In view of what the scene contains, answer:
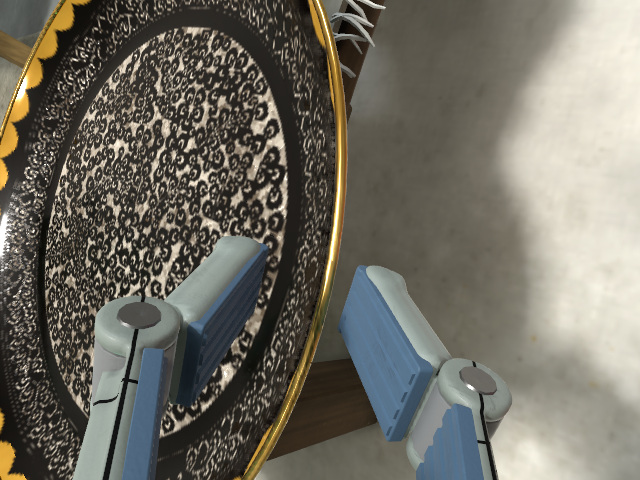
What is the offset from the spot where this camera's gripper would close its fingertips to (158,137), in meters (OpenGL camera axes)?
(-0.083, 0.073, -0.127)

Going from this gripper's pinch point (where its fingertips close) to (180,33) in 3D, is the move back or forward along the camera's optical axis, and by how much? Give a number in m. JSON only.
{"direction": "forward", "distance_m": 0.127}

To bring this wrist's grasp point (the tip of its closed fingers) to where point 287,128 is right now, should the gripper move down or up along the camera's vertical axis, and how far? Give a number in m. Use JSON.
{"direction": "up", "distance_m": 0.064}

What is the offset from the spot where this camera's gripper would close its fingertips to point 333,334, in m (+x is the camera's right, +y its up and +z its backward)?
(0.016, -0.066, -0.287)

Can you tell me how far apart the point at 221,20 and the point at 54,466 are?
0.819ft

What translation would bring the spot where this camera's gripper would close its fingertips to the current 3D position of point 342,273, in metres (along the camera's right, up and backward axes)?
(0.024, -0.012, -0.290)

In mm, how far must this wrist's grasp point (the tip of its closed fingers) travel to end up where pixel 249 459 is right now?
66

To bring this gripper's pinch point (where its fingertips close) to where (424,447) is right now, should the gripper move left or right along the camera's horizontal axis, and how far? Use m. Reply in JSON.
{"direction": "right", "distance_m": 0.026}

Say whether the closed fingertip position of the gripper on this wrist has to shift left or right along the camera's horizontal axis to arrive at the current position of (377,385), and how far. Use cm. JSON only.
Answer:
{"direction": "right", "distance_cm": 1.8}

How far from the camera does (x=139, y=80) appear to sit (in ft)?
0.90

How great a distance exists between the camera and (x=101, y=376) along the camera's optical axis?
0.270 feet

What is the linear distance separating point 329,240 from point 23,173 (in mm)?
292

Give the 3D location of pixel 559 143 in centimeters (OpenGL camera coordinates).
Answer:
(16.5, 6.6, -32.1)

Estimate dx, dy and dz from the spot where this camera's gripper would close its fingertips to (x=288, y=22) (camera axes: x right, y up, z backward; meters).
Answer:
(-0.008, 0.105, -0.062)

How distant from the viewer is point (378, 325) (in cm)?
11.4

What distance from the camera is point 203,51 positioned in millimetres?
238

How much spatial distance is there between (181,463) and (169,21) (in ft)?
0.74

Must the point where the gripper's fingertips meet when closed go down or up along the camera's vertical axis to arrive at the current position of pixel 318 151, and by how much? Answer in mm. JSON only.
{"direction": "up", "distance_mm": 50}

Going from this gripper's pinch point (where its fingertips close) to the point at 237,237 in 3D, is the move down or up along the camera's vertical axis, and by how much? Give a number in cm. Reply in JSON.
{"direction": "up", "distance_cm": 1.8}

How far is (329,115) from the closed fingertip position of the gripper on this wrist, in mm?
70
